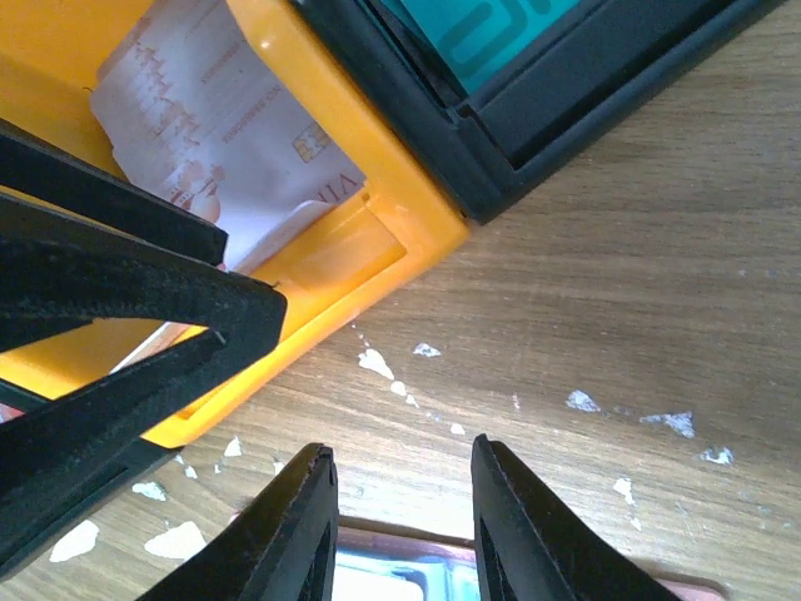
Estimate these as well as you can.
planar gripper move to the teal card @ (477, 36) (centimeters): 2.0 to the right and 7.8 up
measured depth of the teal card @ (477, 36) (centimeters): 13.3
